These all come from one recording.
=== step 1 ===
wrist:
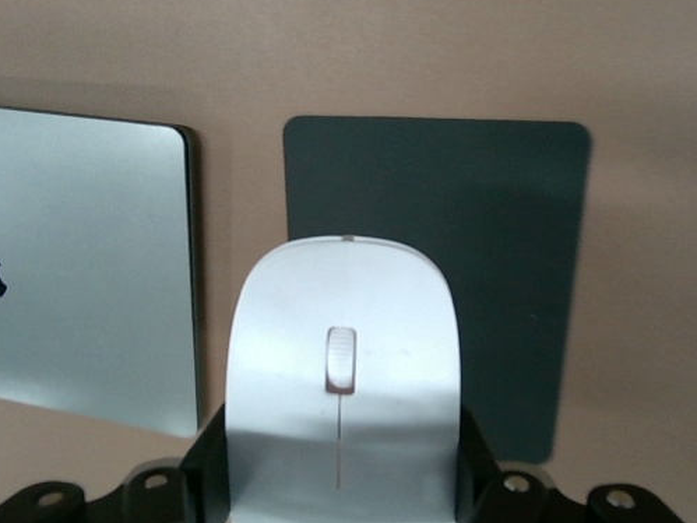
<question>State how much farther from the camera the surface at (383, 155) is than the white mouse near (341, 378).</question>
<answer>Something like 16.4 cm.</answer>
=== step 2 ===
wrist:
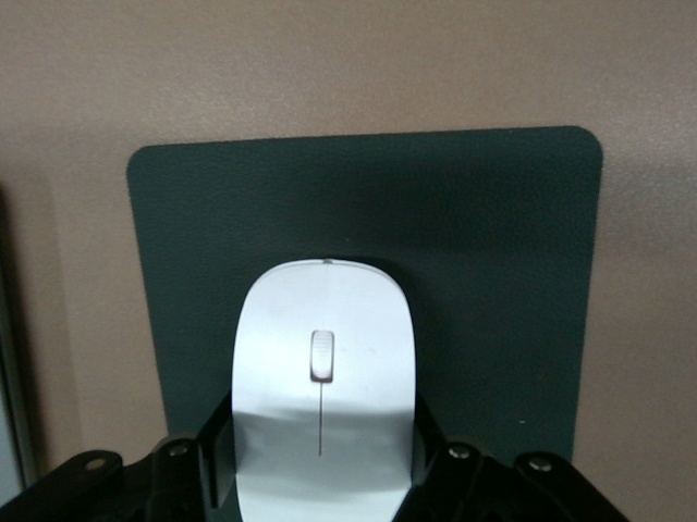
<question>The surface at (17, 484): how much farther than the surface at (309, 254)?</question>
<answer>Approximately 2.5 cm.</answer>
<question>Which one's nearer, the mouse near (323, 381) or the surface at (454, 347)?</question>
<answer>Closer: the mouse near (323, 381)</answer>
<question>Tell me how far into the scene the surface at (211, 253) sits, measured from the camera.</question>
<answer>Somewhere near 15.5 cm.</answer>
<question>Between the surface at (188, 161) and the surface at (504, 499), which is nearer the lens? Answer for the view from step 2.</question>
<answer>Should be the surface at (504, 499).</answer>
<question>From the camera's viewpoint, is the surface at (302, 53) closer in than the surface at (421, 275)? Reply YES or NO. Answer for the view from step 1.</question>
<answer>NO</answer>
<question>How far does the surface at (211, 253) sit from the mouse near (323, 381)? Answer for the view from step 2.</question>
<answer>About 6.6 cm.</answer>
